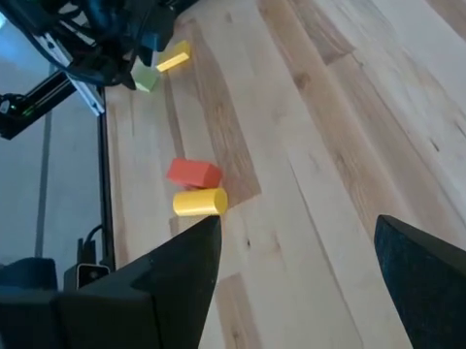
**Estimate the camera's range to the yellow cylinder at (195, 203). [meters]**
0.369 m

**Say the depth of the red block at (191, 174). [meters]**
0.382 m

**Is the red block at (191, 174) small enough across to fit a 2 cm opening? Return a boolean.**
false

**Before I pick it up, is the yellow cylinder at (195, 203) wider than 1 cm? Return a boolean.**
true

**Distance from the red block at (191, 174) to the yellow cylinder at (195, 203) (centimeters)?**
3.7 cm

